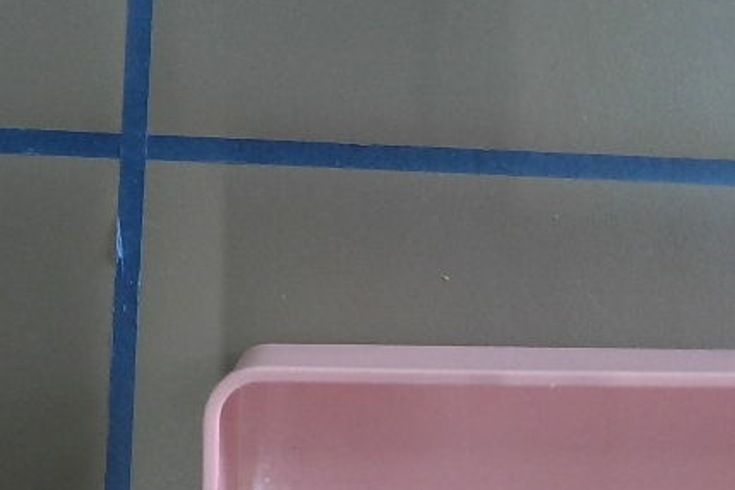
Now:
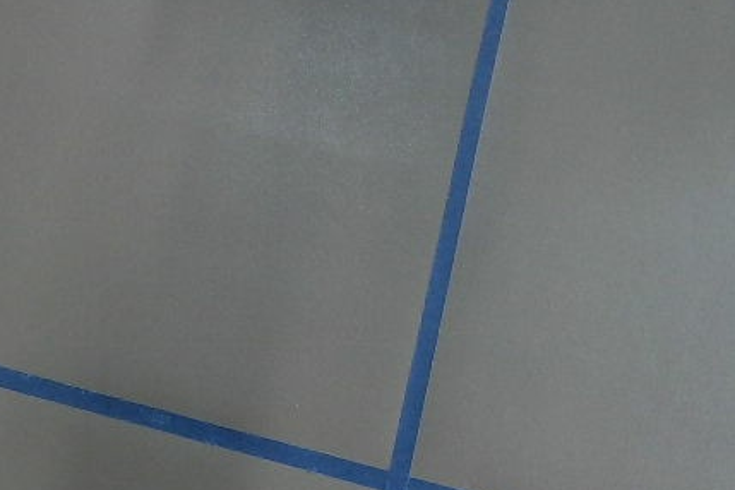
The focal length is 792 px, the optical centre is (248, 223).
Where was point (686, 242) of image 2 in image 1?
out of view
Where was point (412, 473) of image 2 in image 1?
[149, 131]
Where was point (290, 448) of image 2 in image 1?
out of view
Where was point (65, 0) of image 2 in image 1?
out of view
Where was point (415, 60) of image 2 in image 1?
out of view
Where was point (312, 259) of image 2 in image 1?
out of view
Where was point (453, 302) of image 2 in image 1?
out of view
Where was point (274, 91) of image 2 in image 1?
out of view
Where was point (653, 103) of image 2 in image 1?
out of view
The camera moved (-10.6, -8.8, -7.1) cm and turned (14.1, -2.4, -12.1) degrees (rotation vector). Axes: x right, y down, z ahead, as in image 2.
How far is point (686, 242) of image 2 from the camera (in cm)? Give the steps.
Same point in image 1: out of view, so can't triangulate
Estimated depth: about 41.7 cm
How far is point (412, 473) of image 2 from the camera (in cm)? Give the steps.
Same point in image 1: (149, 131)
Lens distortion: small
Without the rotation = (149, 131) rotated by (-14.1, 2.4, 12.1) degrees = (183, 310)
Shift in x = 183 - 412 = -229 px
Pixels from centre = 183 - 248 = -65 px
Depth = (focal length * move right - pixels from centre * move ahead) / shift = (792 * (-10.6) - (-65) * (-7.1)) / (-229) = (-8395.2 - 461.5) / (-229) = -8856.7 / (-229) = 38.7 cm
